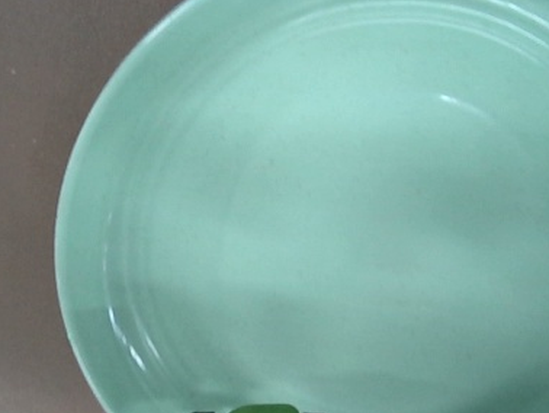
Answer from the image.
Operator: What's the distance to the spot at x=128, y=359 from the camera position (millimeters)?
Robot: 185 millimeters
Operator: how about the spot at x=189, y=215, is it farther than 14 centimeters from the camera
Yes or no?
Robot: yes
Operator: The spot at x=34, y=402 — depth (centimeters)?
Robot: 21.5 centimeters
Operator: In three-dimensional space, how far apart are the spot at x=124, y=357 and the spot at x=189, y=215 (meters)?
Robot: 0.052 meters
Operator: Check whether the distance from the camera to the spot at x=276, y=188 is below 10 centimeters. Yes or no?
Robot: no
